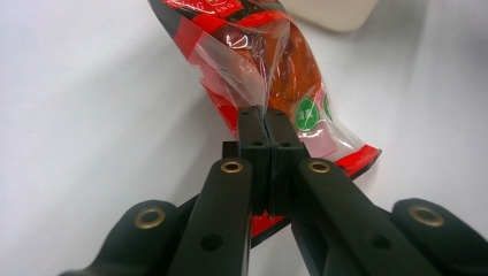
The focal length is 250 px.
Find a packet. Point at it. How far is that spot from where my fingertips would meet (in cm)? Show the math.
Where the fingertips would meet: at (254, 127), depth ≈ 10.8 cm
Packet: at (237, 37), depth ≈ 10.1 cm
Forward = object depth - fingertip depth = 10.1 - 10.8 = -0.7 cm
Right of the fingertips ≈ -0.7 cm
Down from the fingertips ≈ -3.6 cm
Straight-line distance = sqrt(forward^2 + right^2 + down^2) = sqrt((-0.7)^2 + (-0.7)^2 + (-3.6)^2) = 3.7 cm
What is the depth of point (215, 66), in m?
0.106
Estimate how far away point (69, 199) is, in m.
0.119
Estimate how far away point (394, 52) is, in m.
0.214
